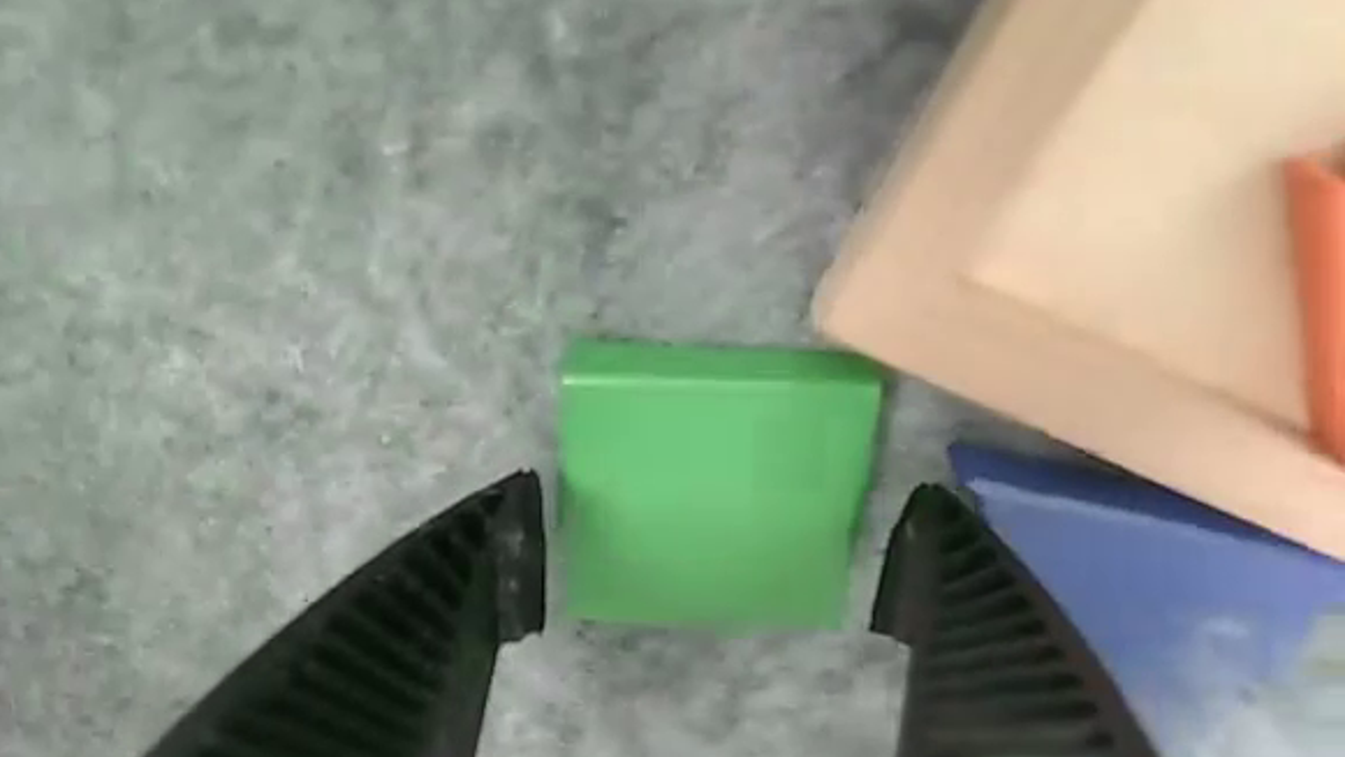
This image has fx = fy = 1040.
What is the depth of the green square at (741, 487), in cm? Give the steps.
Physical size ≈ 3.7 cm
Endpoints: (559, 479), (868, 494)
Size in the image = √((868 - 559)² + (494 - 479)²) = 309 px
Distance = focal length × physical size / size in the image = 1040 × 3.7 / 309 = 12.5 cm
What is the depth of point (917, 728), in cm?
8.7
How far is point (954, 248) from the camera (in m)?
0.110
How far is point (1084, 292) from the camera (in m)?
0.117
